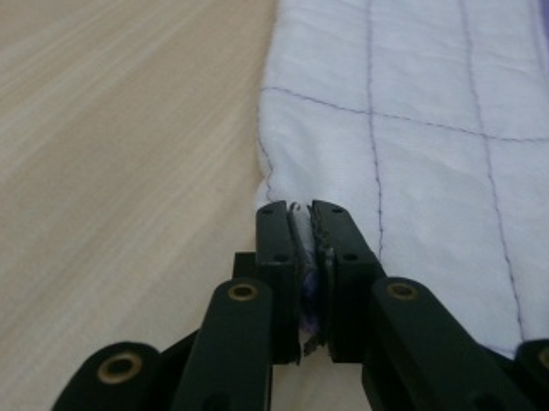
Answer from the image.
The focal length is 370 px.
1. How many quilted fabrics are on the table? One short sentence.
There is one quilted fabric on the table.
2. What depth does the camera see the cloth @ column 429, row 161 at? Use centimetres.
13 centimetres.
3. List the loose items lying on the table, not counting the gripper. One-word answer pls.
Cloth
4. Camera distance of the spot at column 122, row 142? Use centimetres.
13 centimetres.
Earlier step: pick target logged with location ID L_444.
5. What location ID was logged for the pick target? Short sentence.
The logged location ID was L_444.
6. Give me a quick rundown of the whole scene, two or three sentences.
A black two-fingered gripper reaches in from the bottom of the frame with its jaws nearly closed on the edge of some fabric. The fabric is white and quilted with purple stitching, lying on a light wood-grain surface. The rest of the surface on the left is empty.
